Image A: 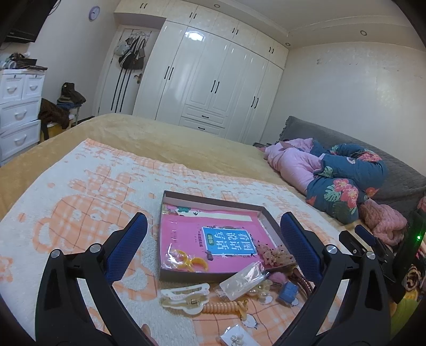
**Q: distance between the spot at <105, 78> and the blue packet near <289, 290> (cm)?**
358.4 centimeters.

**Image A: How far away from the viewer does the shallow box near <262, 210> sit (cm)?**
47.7 centimeters.

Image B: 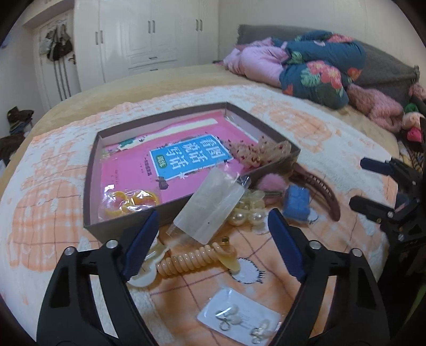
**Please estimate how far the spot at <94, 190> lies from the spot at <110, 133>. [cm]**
14.8 centimeters.

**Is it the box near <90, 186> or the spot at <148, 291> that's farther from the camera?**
The box near <90, 186>.

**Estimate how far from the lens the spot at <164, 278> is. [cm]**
12.1 centimeters.

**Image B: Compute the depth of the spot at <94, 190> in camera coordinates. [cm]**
18.1 centimeters.

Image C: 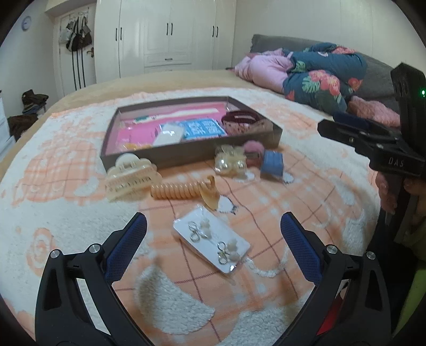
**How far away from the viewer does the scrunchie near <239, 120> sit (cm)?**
32.3 centimeters.

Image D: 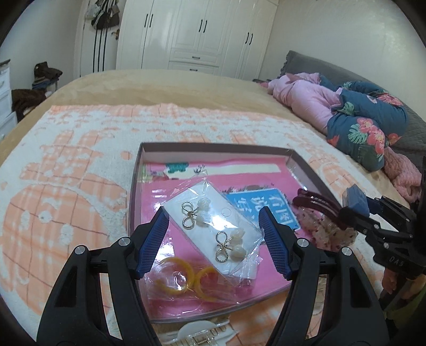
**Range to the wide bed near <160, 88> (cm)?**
63.5 centimeters.

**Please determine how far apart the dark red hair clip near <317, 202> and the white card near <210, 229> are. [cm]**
20.4 centimeters.

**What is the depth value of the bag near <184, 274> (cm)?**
12.4 centimeters.

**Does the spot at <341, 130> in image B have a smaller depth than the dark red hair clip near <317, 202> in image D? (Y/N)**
N.

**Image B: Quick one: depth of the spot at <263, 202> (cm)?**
17.9 centimeters.

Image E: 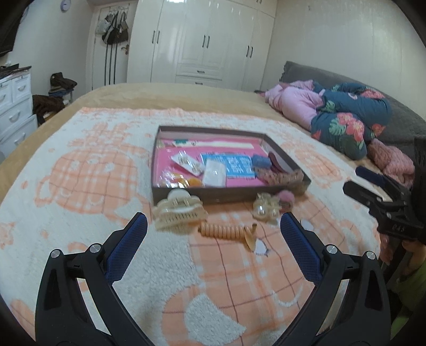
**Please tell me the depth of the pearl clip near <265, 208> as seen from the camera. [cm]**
23.7 centimeters.

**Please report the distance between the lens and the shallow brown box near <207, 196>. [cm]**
23.6 centimeters.

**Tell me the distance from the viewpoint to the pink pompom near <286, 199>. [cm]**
25.3 centimeters.

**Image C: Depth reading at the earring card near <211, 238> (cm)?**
13.0 centimeters.

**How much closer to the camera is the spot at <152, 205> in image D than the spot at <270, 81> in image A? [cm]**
245.8 centimeters.

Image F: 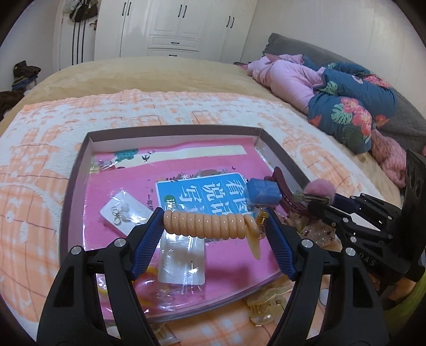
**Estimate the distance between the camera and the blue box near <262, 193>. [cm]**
19.0 centimeters.

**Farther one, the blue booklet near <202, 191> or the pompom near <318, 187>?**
The blue booklet.

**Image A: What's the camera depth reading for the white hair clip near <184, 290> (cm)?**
18.0 centimeters.

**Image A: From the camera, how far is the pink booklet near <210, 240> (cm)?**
33.1 centimeters.

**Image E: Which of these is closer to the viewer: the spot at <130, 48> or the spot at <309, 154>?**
The spot at <309, 154>.

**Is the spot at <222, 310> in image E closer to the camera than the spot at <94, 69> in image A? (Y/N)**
Y.

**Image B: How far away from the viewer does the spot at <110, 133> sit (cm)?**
28.0 centimeters.

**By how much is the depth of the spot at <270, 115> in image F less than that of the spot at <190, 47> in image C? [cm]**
163.6 centimeters.

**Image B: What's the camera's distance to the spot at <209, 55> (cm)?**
236.5 centimeters.

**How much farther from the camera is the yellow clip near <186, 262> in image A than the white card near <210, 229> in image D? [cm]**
14.8 centimeters.

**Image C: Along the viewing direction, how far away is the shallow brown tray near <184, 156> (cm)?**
22.5 centimeters.

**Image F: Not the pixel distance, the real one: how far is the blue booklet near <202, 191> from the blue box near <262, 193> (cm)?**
7.3 centimeters.

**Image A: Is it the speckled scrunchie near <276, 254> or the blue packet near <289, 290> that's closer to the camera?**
The blue packet.

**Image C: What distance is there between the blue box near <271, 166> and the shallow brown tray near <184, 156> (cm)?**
11.9 centimeters.

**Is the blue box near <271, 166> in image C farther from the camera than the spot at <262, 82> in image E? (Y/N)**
N.

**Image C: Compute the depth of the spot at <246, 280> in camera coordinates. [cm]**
11.0 centimeters.

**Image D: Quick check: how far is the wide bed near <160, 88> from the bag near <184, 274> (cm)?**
71.4 centimeters.

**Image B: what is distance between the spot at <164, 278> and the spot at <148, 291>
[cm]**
2.1 centimeters.

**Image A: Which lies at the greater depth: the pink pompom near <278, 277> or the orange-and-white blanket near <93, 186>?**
The orange-and-white blanket.

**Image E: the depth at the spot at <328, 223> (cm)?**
24.2 centimeters.

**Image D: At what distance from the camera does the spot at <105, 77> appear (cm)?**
79.4 centimeters.

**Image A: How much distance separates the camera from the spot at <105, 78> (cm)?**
227.4 centimeters.

